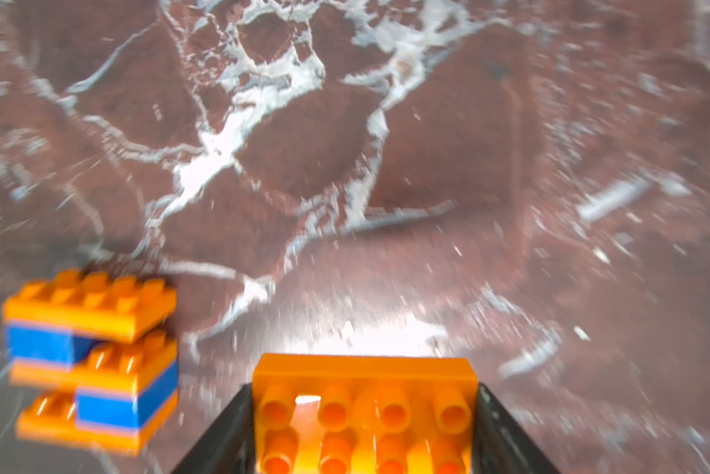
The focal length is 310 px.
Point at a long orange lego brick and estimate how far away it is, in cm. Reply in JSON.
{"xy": [348, 416], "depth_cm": 8.3}
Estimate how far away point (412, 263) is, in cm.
16.1
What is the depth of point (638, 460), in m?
0.173
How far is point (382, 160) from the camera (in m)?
0.153
